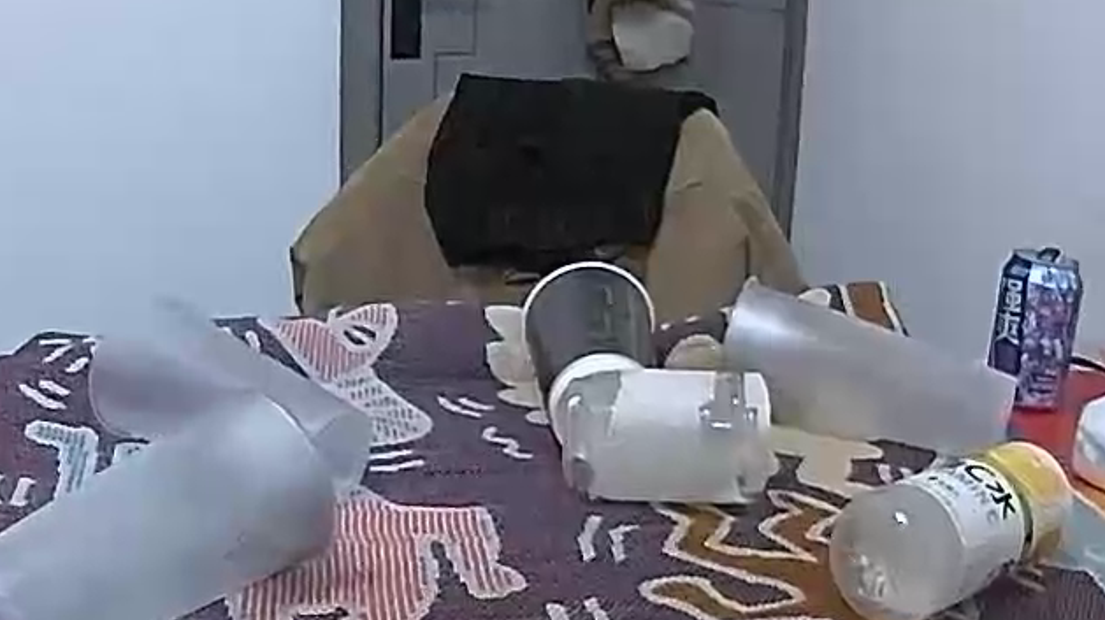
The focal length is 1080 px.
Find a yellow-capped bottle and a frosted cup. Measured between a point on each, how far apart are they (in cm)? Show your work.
Yellow-capped bottle: at (946, 527), depth ≈ 43.8 cm
Frosted cup: at (144, 540), depth ≈ 42.3 cm
Gap across the image ≈ 33.9 cm
Depth gap = 43.8 − 42.3 = 1.5 cm
Total distance = √(gap across the image² + depth gap²) = √(33.9² + 1.5²) = 33.9 cm
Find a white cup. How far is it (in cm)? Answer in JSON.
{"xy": [663, 429], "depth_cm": 54.2}
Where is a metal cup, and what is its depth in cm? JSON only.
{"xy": [587, 317], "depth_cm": 66.2}
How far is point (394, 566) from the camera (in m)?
0.505
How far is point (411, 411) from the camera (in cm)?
69.0
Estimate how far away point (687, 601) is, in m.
0.481
